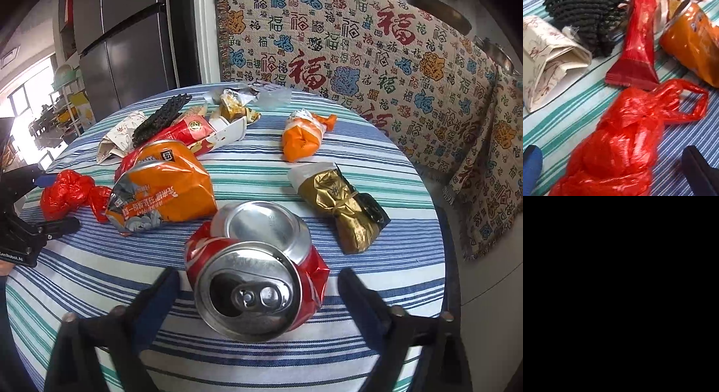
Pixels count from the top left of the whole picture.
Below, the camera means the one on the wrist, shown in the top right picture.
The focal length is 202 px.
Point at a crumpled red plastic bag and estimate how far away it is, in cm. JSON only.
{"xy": [612, 167], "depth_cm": 8.4}
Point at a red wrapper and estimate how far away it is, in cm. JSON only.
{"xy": [639, 40], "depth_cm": 15.4}
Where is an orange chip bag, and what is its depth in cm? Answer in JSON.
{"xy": [704, 50], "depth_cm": 14.5}
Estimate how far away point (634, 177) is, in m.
0.085
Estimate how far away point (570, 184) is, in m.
0.085
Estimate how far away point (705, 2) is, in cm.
23.8
